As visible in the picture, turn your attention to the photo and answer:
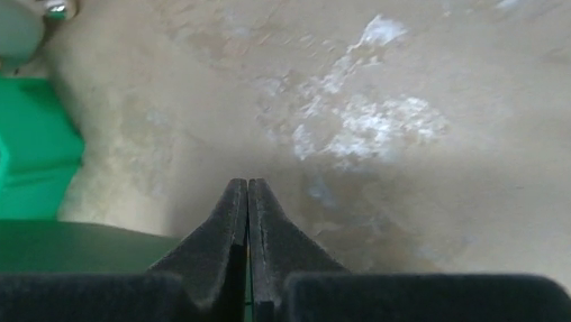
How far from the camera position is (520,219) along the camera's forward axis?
0.236 m

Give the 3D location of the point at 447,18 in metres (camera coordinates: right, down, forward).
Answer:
(0.079, -0.070, 0.242)

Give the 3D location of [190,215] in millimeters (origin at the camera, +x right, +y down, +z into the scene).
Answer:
(-74, 43, 378)

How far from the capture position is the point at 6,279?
0.110ft

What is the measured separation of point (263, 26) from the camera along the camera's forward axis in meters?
0.311

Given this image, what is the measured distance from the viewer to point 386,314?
0.034 m

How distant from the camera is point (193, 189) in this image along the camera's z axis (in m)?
0.371

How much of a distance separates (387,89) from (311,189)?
7.8 centimetres

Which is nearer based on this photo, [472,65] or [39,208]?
[472,65]

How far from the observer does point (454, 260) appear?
0.258 meters

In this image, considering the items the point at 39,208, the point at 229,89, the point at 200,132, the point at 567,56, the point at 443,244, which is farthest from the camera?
the point at 39,208

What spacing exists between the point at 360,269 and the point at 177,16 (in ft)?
0.732

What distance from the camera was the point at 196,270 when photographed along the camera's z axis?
0.079m

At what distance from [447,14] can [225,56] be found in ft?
0.500

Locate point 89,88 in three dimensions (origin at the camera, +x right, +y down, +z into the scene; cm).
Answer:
(-18.4, -6.8, 44.2)

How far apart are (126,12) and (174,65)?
0.249 feet

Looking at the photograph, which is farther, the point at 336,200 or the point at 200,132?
the point at 200,132

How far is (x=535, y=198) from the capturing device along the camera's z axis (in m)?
0.231

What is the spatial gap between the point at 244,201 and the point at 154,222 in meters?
0.306

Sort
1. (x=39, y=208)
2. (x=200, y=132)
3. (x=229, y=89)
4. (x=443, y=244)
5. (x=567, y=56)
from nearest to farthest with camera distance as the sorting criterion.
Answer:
(x=567, y=56), (x=443, y=244), (x=229, y=89), (x=200, y=132), (x=39, y=208)

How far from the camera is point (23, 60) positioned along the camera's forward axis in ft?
1.526

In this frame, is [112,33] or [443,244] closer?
[443,244]

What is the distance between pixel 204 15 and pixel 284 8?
0.073 metres
